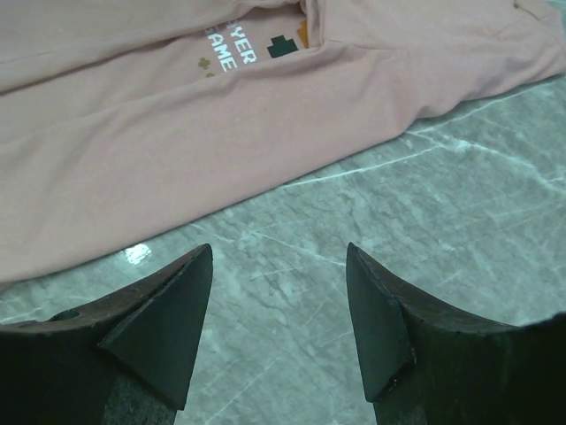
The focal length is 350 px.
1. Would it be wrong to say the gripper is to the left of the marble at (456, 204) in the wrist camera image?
no
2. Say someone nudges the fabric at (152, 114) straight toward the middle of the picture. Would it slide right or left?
right
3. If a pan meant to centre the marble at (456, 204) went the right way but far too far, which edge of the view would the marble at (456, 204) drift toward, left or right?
left
